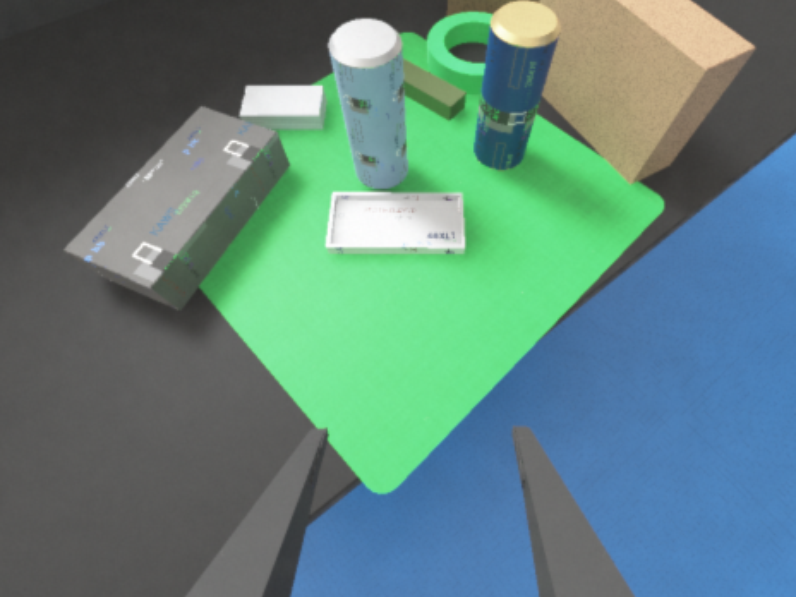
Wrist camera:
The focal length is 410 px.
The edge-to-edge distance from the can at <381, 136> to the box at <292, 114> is 2.4 in.
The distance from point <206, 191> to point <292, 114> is 5.2 in.
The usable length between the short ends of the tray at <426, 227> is 4.6 in.
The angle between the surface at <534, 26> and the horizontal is 0 deg.
